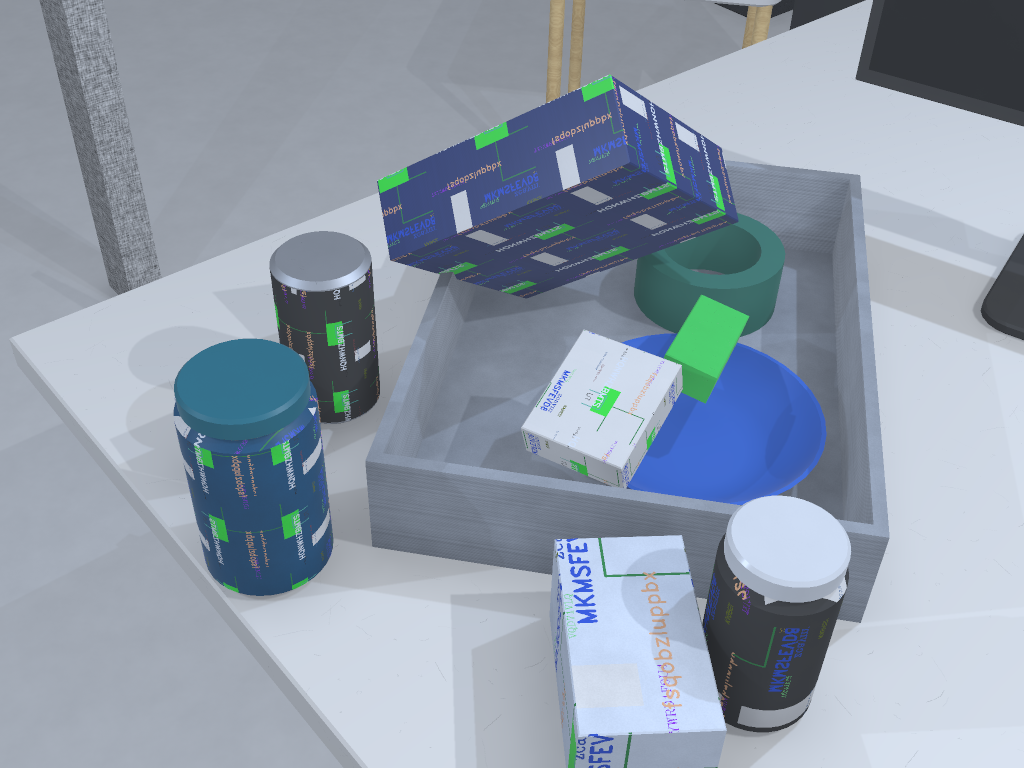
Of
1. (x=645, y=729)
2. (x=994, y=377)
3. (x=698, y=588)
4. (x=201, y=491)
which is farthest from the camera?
(x=994, y=377)

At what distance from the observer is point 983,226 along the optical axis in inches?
40.80

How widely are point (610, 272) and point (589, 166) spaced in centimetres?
25.8

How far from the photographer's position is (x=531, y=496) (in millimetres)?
683

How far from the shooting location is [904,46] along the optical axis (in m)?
0.921

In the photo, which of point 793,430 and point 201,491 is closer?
point 201,491

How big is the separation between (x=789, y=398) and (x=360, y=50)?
2364 millimetres

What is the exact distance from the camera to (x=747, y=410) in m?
0.826

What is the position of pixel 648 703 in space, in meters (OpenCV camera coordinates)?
(0.067, 0.156, 0.575)

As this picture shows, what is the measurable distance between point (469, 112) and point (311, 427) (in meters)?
2.161

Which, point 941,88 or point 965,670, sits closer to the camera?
point 965,670

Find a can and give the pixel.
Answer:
[329, 319]

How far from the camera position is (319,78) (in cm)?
282.3

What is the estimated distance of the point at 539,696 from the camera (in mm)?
656

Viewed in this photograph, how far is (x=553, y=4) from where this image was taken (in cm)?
219.9

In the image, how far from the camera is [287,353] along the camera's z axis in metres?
0.656

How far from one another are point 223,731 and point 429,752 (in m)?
0.922

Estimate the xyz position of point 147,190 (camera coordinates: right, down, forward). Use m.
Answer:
(-0.750, -0.398, 2.422)
